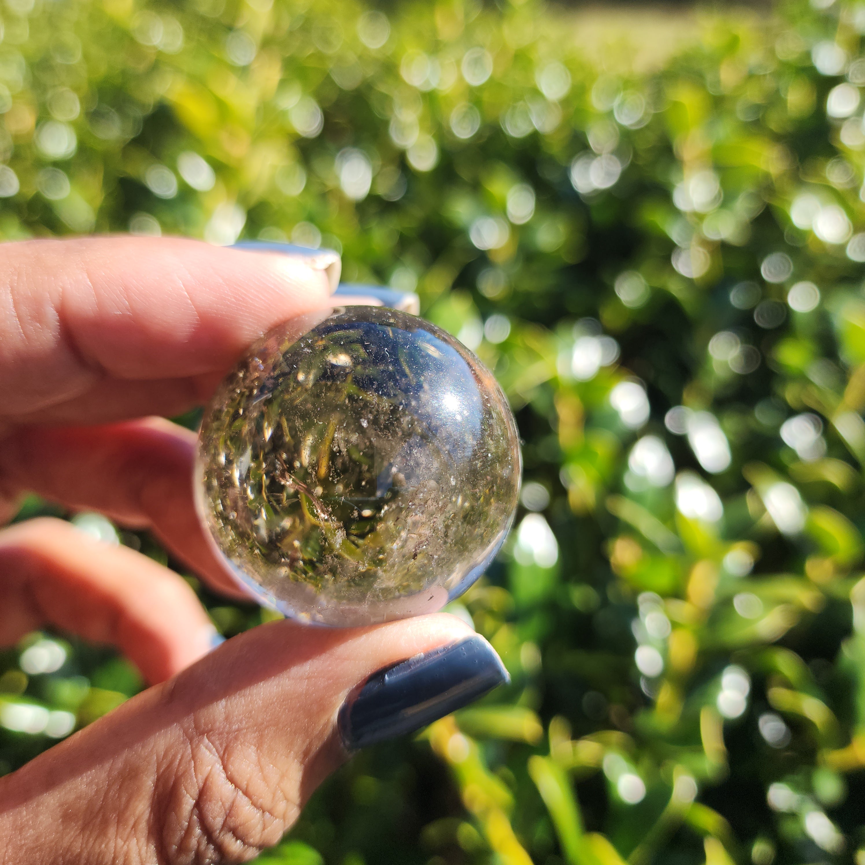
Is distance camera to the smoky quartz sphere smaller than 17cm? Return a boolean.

true

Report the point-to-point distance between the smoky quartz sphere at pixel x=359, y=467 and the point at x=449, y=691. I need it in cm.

3.0

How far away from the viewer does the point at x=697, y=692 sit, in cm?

13.5

